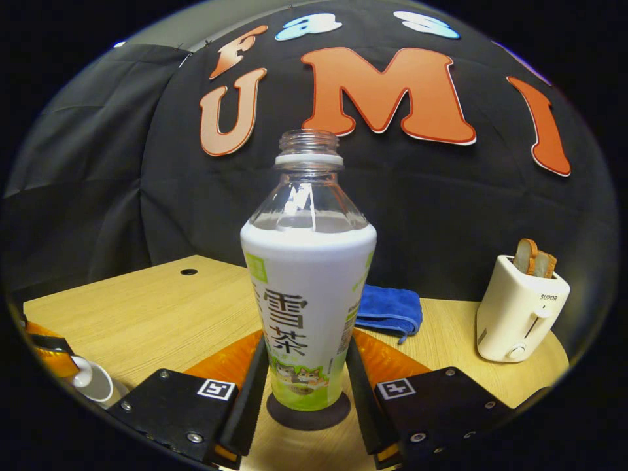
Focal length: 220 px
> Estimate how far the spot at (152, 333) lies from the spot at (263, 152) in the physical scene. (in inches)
approximately 18.8 in
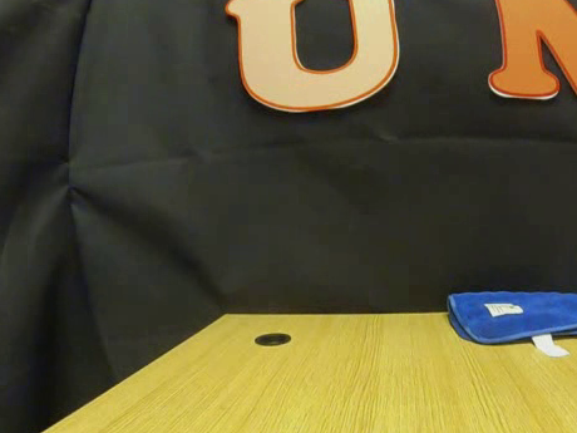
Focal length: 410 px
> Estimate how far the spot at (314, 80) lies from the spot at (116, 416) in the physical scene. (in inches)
approximately 24.0 in
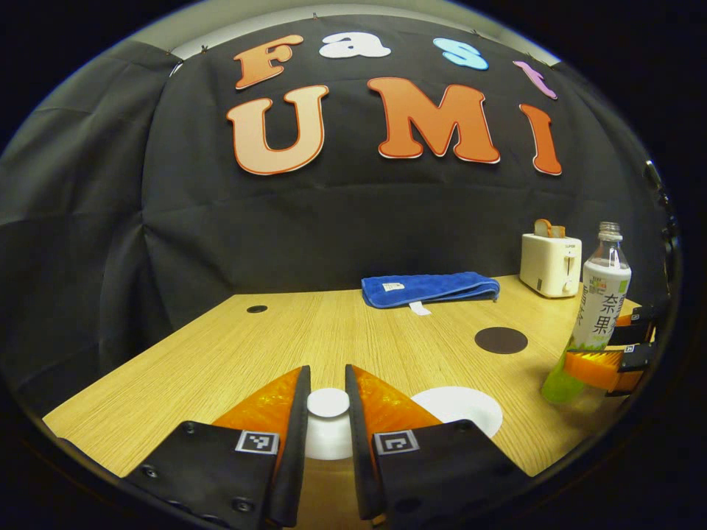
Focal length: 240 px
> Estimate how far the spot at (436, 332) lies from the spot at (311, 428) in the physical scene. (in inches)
approximately 14.3 in
